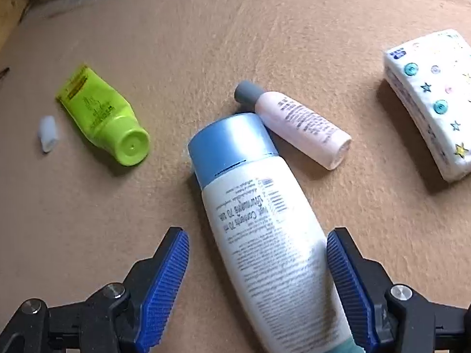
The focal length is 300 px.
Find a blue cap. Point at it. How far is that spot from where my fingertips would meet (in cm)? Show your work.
Where the fingertips would meet: pixel (258, 239), depth ≈ 12.9 cm
Blue cap: pixel (234, 141), depth ≈ 13.9 cm
Ahead = object depth - fingertip depth = 13.9 - 12.9 = 1.0 cm
Right of the fingertips ≈ -1.1 cm
Down from the fingertips ≈ -4.4 cm
Total distance = sqrt(ahead^2 + right^2 + down^2) = sqrt(1.0^2 + (-1.1)^2 + (-4.4)^2) = 4.6 cm
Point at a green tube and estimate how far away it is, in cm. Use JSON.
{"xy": [100, 112], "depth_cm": 19.9}
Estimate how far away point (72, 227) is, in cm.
18.8
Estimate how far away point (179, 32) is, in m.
0.229
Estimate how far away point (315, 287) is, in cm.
11.3
